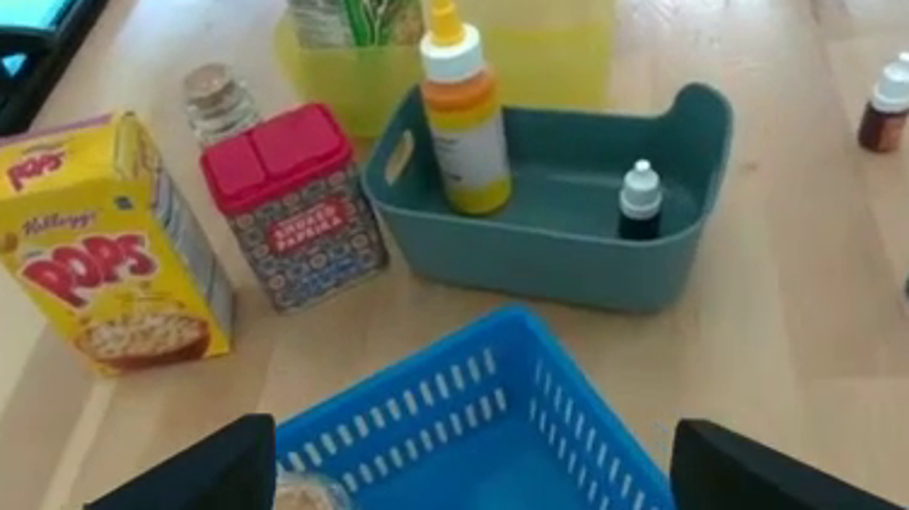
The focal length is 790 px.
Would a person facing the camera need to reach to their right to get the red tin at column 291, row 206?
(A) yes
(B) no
A
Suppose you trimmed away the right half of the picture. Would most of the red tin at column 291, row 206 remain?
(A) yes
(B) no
A
